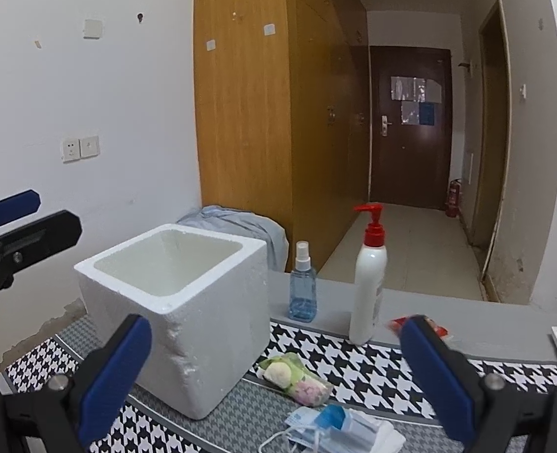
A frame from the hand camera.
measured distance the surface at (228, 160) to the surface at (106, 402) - 1.627 metres
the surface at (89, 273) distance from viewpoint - 0.287 metres
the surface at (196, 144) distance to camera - 1.669 metres
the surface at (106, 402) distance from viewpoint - 0.066 metres
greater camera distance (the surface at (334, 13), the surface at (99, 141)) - the surface at (334, 13)
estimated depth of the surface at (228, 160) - 1.624 metres
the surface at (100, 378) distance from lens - 0.067 metres
